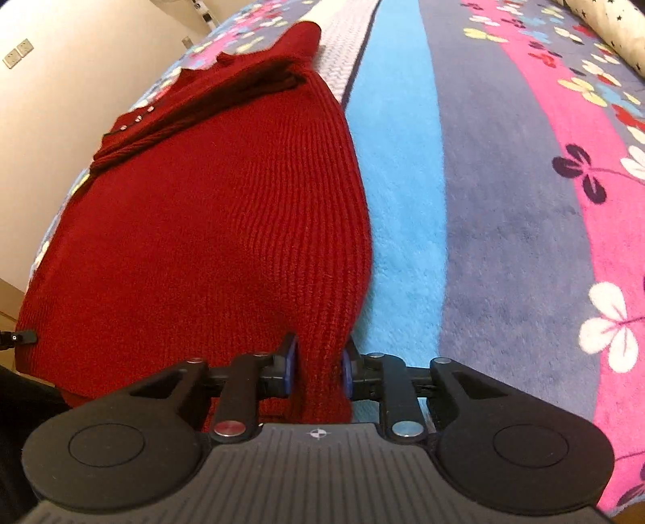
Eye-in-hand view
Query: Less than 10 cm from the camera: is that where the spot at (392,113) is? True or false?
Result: False.
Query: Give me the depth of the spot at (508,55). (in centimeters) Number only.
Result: 28.5
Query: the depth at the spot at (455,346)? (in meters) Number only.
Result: 0.160
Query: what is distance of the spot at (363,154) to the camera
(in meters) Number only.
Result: 0.246
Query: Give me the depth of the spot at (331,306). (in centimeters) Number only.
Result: 15.3
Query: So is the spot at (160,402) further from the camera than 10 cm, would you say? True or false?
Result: False.
